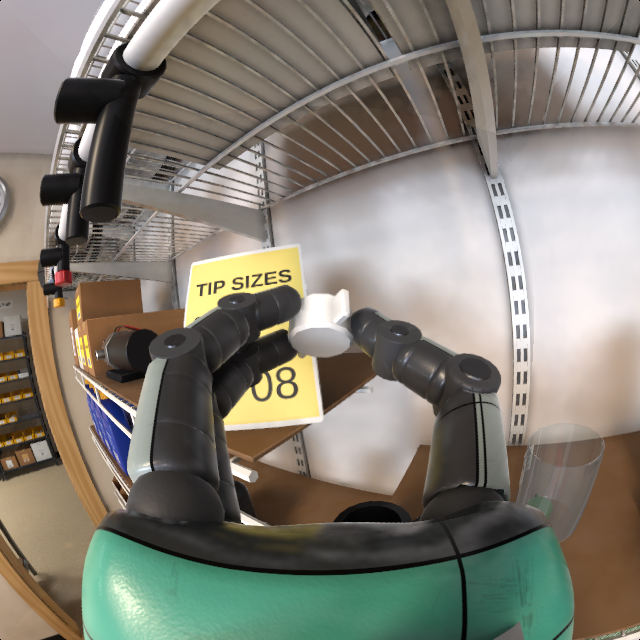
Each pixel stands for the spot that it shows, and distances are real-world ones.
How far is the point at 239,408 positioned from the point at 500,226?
0.36 m

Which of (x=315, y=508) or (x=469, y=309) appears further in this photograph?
(x=315, y=508)

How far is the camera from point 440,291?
36.0 cm

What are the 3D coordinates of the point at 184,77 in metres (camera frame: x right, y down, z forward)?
(-0.118, -0.211, 0.149)

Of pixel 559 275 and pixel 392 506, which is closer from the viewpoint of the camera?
pixel 392 506

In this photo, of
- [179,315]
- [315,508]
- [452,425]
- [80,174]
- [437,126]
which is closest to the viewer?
[452,425]

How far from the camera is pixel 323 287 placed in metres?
0.47

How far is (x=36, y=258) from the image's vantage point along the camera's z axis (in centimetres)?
73.8

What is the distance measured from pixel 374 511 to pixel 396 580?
7.61 inches

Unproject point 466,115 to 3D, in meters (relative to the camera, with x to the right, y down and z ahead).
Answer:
(0.219, -0.305, 0.284)

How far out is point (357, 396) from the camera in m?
0.45

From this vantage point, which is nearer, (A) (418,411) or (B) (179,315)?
(A) (418,411)

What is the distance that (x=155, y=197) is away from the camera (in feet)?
1.03

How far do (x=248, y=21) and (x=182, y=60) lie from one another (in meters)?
0.06

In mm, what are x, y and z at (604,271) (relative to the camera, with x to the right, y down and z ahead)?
(383, -65, 218)

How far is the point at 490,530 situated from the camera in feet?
0.09

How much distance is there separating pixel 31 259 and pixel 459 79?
1601mm

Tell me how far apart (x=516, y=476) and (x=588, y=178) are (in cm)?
41.0

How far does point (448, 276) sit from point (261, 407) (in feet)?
1.00

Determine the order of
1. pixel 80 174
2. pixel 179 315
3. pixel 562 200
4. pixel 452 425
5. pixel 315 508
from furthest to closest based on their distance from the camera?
pixel 179 315 > pixel 315 508 > pixel 562 200 > pixel 80 174 > pixel 452 425

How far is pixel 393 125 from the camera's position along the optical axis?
356mm

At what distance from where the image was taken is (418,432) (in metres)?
0.40

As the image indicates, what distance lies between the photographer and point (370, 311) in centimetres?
11.9
